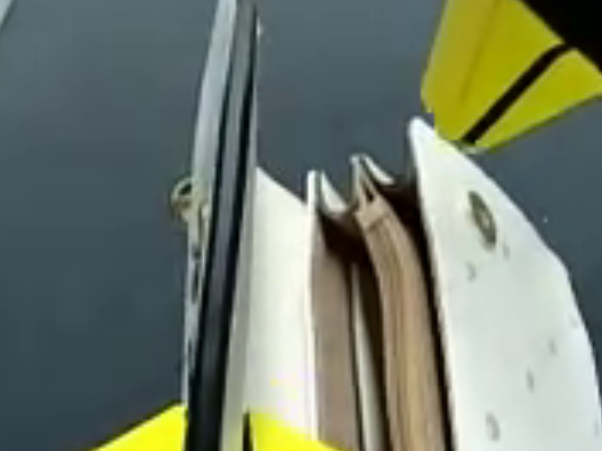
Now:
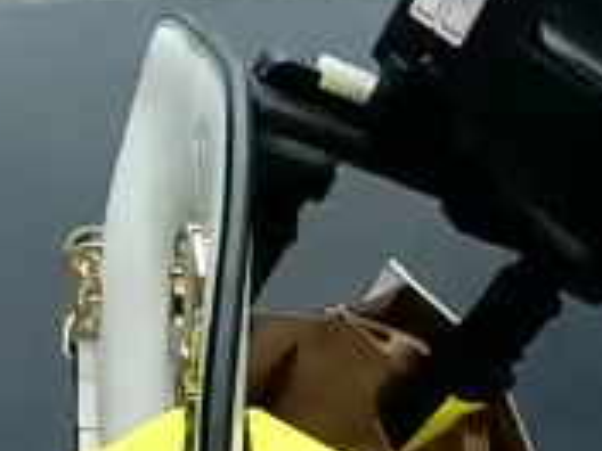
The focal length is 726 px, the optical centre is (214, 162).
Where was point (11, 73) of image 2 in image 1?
out of view
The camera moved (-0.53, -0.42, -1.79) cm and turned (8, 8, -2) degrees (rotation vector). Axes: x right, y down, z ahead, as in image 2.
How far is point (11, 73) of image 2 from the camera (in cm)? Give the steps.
Match in image 1: out of view, so can't triangulate
Depth ≈ 64.5 cm
